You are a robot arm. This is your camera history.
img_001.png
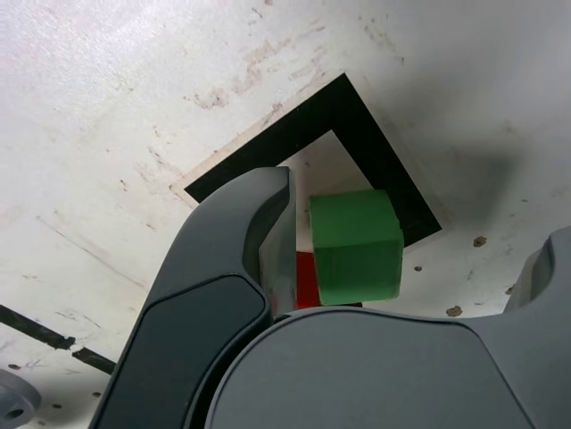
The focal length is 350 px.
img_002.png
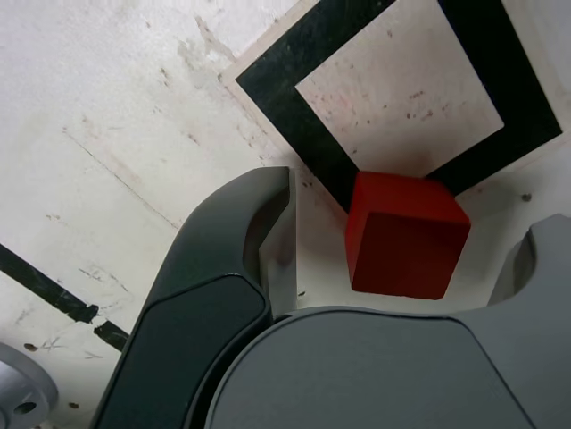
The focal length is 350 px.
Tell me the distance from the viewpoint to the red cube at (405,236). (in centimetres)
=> 12.7cm
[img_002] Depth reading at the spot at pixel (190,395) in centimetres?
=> 5.7cm
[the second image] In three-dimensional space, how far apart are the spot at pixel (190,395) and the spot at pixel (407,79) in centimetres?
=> 13.9cm
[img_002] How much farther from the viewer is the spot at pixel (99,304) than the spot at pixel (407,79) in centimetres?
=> 8.0cm
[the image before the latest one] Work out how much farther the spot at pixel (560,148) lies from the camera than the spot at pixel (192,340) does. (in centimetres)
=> 10.2cm
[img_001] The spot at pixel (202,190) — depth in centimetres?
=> 18.2cm
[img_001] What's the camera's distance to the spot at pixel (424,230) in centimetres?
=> 19.9cm
